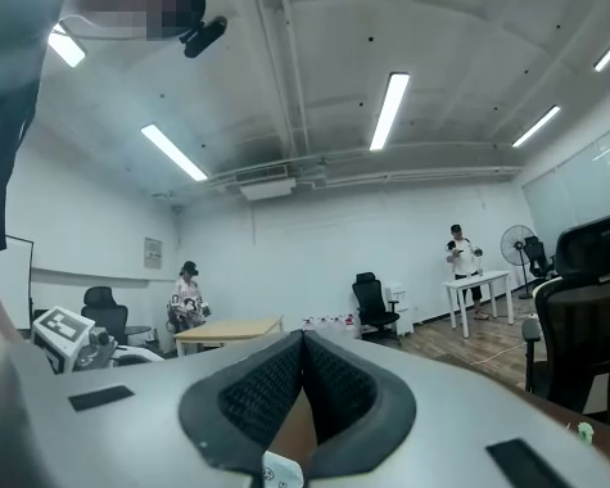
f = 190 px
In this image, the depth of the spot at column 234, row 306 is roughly 3.51 meters.
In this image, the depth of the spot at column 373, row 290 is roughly 3.17 meters.
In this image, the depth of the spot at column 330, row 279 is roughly 3.46 meters.
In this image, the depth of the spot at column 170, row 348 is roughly 3.05 meters.
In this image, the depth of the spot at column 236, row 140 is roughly 2.85 meters.
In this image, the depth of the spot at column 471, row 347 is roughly 1.79 meters.
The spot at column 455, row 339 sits 2.15 meters from the camera.
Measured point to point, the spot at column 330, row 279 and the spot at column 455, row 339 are 2.21 meters apart.
